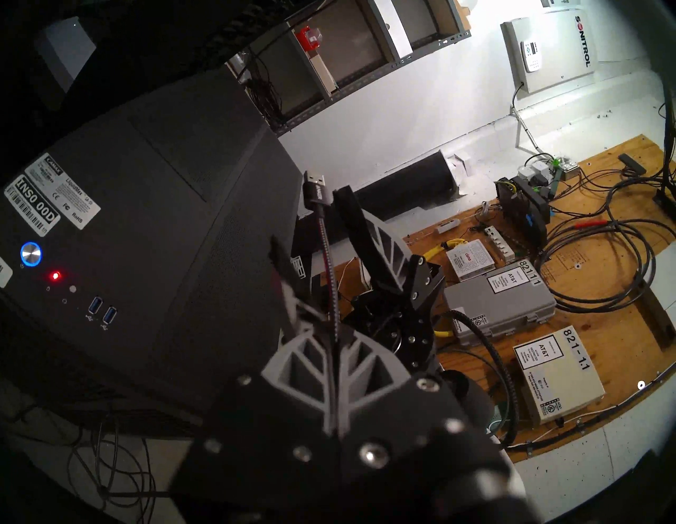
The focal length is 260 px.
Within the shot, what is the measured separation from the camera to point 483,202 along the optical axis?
4.496 ft

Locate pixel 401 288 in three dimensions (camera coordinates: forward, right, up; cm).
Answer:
(17.9, 4.6, -2.0)

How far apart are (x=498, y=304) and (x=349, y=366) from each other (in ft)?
3.29

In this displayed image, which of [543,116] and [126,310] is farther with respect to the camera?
[543,116]

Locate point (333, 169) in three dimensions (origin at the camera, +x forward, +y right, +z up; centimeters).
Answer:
(180.2, -1.5, 64.3)

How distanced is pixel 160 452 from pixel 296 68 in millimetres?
1838

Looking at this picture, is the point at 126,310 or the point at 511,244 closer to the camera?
the point at 126,310

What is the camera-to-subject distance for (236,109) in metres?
0.49

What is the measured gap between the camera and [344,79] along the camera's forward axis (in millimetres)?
1406

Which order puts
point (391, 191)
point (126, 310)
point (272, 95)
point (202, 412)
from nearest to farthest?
point (126, 310) < point (202, 412) < point (272, 95) < point (391, 191)

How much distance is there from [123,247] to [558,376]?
102.8 cm

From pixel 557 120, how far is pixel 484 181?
753mm

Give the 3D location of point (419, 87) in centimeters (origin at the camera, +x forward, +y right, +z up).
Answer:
(144.4, 50.9, 105.0)

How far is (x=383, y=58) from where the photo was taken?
132.5 cm

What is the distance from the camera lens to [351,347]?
0.10 m

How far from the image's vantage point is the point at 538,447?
25.34 inches

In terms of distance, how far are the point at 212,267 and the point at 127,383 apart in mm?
153

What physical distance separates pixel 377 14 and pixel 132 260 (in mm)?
1420

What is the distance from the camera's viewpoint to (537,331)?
0.86 metres

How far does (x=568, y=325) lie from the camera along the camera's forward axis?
2.649 ft

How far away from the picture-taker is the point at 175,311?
0.23m

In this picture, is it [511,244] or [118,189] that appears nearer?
[118,189]

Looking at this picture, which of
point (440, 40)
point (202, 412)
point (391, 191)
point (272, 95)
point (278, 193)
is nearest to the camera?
point (202, 412)
